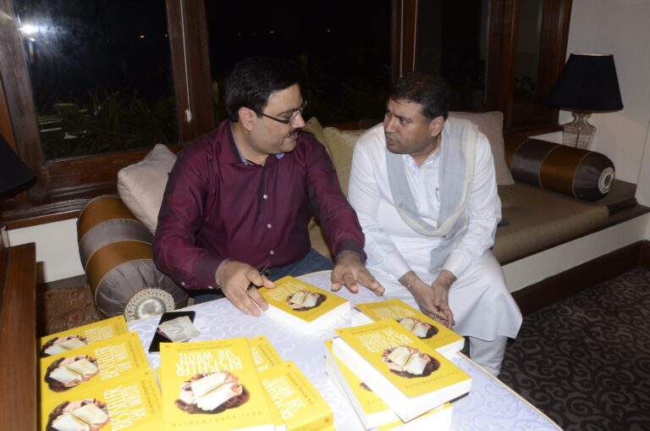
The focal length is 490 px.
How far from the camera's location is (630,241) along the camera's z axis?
2975 millimetres

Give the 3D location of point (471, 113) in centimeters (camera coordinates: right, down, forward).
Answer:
(86, -60, 289)

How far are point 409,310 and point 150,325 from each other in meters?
0.62

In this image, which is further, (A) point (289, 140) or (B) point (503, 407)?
(A) point (289, 140)

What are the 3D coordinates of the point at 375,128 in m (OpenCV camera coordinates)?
(0.19, -0.33, 1.88)

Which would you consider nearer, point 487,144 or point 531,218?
point 487,144

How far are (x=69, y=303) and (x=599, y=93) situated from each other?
3010 millimetres

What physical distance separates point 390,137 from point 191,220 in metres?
0.73

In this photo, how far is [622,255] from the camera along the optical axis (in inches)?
115

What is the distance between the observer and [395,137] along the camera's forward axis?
67.6 inches

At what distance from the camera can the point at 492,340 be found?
5.84ft

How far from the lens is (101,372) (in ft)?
3.03

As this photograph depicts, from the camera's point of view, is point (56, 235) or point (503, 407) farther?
point (56, 235)

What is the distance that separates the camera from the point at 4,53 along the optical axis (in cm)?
192

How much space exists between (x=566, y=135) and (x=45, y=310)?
3205 millimetres

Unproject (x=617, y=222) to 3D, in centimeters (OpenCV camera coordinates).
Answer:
(166, 4, 279)

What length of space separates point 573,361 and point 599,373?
0.11m

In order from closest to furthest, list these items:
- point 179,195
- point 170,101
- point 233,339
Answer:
point 233,339 → point 179,195 → point 170,101

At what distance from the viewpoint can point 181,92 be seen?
7.62ft

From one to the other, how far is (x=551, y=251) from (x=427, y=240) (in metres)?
1.01

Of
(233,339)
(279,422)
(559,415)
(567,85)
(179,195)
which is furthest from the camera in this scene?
(567,85)

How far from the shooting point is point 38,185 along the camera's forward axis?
82.8 inches

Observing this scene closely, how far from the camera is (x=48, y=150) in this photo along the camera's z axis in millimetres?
2127
